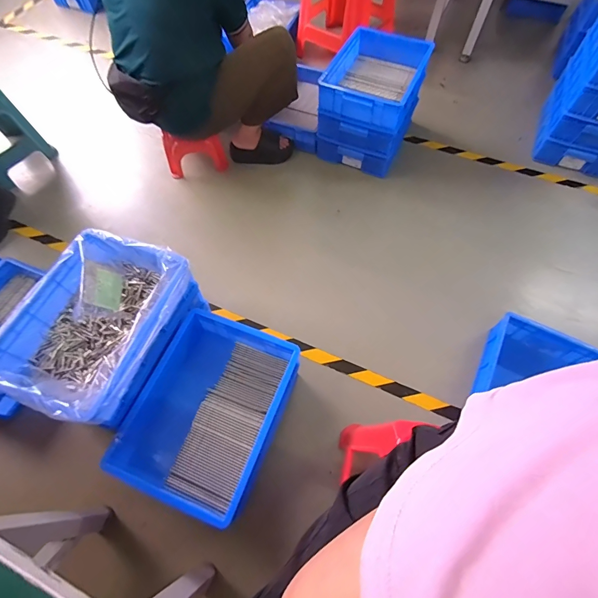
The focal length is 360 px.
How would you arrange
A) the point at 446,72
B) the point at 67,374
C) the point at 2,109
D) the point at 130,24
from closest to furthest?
the point at 67,374
the point at 130,24
the point at 2,109
the point at 446,72

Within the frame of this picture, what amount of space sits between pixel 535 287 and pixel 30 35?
2.35 m

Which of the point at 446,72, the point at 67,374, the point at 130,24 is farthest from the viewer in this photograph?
the point at 446,72

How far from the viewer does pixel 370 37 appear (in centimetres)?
127.4

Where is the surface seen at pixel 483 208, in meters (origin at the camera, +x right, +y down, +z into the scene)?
(0.646, -0.315, 1.240)

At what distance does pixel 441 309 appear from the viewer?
1.18 m

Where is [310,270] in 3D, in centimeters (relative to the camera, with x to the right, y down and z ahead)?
(4.2, -10.3, 126.6)

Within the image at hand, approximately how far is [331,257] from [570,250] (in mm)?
791

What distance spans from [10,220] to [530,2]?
8.149ft

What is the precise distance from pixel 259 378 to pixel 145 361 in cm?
27.9

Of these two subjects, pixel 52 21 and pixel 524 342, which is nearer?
pixel 524 342

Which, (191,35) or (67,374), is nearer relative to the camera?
(67,374)

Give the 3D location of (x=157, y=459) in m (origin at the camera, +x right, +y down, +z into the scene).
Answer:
(-0.336, 0.383, 0.845)

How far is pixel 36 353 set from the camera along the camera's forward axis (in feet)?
2.73

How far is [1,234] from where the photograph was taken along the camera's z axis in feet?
4.00

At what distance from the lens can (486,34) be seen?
1.78 meters

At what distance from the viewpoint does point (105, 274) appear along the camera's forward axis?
2.728 feet

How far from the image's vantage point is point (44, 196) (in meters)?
1.33

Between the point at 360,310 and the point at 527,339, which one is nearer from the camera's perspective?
the point at 527,339

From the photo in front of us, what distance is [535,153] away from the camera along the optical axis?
139.5 cm

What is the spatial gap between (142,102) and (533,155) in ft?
4.74

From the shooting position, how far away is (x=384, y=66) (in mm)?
1308

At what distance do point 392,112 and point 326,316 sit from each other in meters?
0.70
